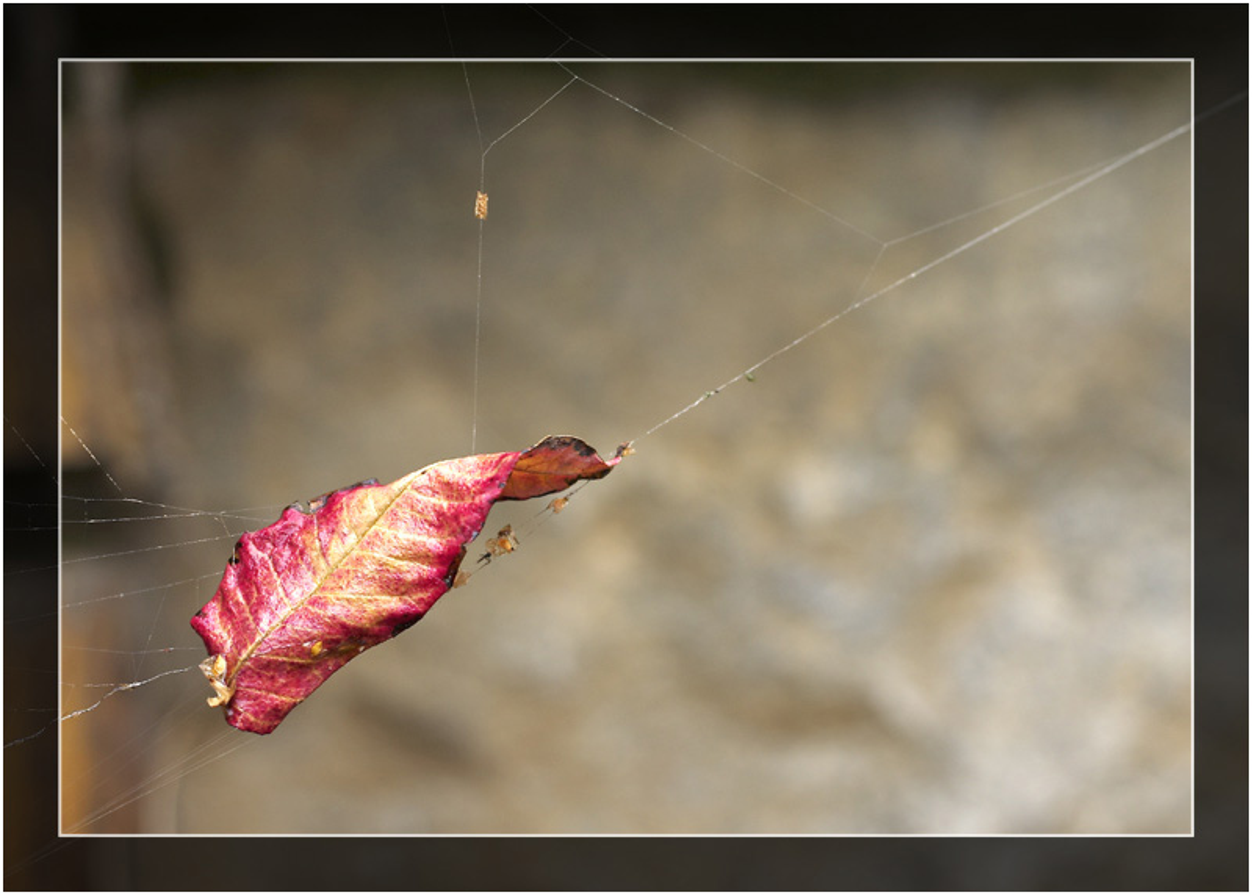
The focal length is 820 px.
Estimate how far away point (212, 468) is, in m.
0.122
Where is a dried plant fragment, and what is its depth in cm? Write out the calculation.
Position in the image: (357, 571)
Edges: (204, 672), (570, 437)
Apparent size = sqrt((570 - 204)**2 + (672 - 437)**2) = 435 px
True size ~ 4.6 cm
Depth = focal length * true size / apparent size = 820 * 4.6 / 435 = 8.7 cm
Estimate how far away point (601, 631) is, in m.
0.127
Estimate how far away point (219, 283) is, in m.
0.121
